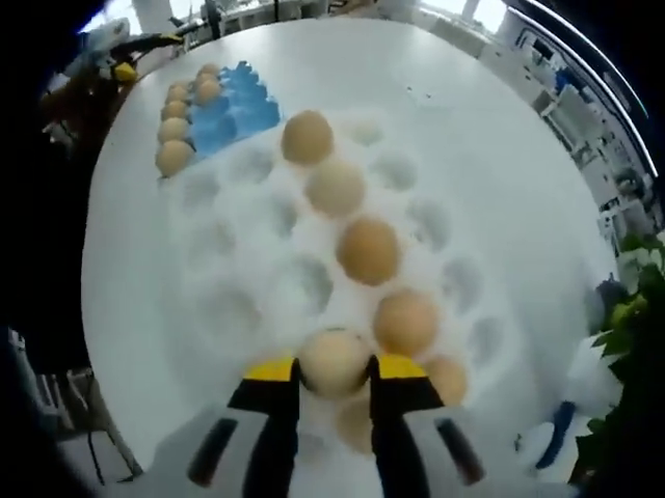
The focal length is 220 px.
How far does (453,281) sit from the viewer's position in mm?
142

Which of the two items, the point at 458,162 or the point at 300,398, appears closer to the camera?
the point at 300,398

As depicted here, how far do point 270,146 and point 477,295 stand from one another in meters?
0.206

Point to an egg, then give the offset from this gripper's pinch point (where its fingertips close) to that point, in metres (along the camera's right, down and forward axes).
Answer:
(333, 360), offset (-0.012, -0.004, -0.029)

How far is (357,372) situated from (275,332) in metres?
0.055

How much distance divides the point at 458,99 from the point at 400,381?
43.5 cm

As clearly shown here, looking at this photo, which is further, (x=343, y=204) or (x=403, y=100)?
(x=403, y=100)

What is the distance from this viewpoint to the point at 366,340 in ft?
0.396

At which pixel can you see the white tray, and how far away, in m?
(234, 280), 0.132 m

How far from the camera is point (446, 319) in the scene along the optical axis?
131 millimetres

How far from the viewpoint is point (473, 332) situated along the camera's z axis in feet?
0.440

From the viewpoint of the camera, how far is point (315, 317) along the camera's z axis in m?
0.125

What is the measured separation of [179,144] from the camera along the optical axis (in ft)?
0.488

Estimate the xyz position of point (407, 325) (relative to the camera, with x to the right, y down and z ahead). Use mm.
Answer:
(42, 40, 117)

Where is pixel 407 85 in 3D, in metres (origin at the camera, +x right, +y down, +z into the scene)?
(0.120, -0.281, 0.267)

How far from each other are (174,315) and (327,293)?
0.144 metres

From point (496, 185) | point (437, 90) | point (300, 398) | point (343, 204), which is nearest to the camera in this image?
point (300, 398)

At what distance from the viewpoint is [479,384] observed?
129 millimetres

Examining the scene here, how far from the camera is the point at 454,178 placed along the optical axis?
20.8 cm
